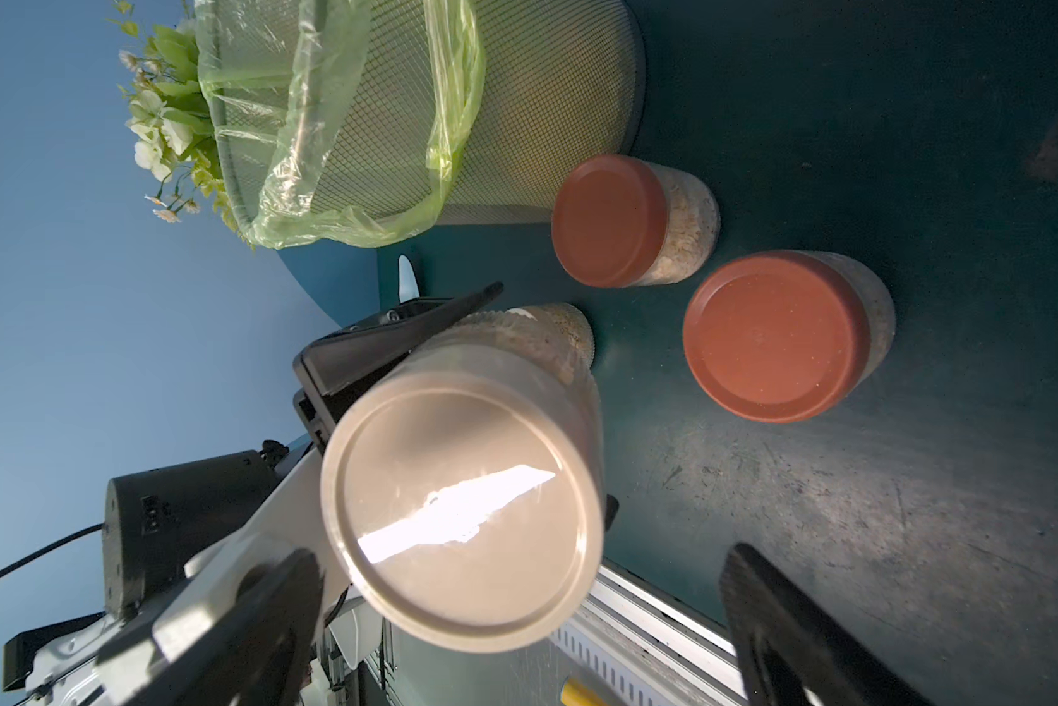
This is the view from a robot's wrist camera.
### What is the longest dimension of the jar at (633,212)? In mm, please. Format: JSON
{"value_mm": 123}

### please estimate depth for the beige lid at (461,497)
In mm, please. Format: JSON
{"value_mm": 108}

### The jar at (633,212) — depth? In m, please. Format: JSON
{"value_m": 0.264}

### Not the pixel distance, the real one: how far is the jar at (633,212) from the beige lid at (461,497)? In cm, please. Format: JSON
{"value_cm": 21.0}

